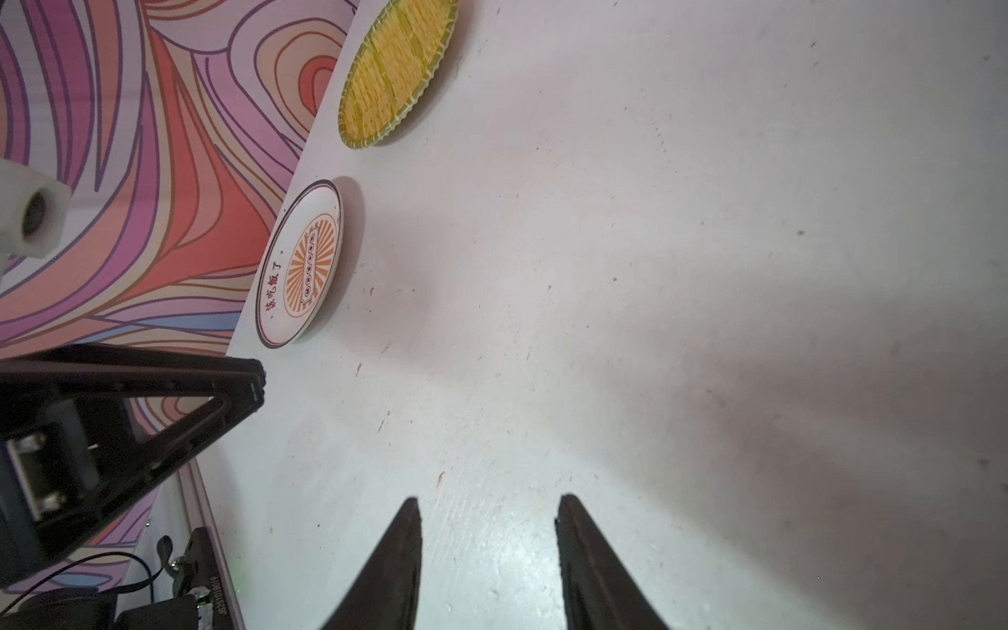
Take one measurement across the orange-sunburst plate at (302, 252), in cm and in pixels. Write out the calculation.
Real size ≈ 18.0 cm
Edge pixels: (269, 347), (329, 181)
Size in the image = √((329 − 269)² + (347 − 181)²) = 177 px
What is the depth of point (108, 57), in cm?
40.7
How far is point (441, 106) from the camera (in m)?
0.315
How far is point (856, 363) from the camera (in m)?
0.119
